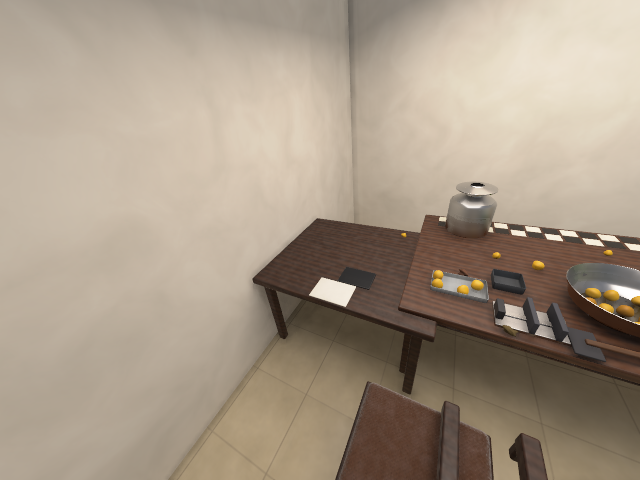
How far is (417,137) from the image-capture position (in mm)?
2508

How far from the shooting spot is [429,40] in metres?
2.08

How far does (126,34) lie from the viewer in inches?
33.04

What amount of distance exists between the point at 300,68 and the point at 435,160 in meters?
1.69

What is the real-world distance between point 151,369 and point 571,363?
1.90 metres

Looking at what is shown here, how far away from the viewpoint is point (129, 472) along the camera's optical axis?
3.659 ft

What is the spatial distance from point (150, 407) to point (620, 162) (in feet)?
12.32

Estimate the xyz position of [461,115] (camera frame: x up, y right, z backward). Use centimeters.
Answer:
(121.4, 138.0, -224.1)

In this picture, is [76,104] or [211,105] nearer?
[76,104]

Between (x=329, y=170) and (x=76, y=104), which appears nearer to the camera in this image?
(x=76, y=104)

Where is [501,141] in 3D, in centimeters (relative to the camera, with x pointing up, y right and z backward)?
(94.4, 174.0, -220.3)

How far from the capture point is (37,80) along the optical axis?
68.2 centimetres

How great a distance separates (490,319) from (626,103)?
2160 mm

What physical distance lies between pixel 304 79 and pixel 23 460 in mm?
2436

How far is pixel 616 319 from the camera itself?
96.1 cm

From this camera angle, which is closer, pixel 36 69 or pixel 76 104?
pixel 36 69

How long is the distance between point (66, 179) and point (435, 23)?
2.80m

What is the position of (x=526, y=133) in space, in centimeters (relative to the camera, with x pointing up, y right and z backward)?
(97.0, 188.2, -209.4)

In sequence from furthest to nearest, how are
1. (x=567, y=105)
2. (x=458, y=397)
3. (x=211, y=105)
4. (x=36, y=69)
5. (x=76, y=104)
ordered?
(x=567, y=105) > (x=458, y=397) > (x=211, y=105) > (x=76, y=104) > (x=36, y=69)

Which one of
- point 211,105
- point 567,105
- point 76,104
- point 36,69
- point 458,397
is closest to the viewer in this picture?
point 36,69

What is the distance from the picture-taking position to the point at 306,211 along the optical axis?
2.18 metres

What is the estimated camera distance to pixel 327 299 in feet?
4.59

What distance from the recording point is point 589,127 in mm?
1901
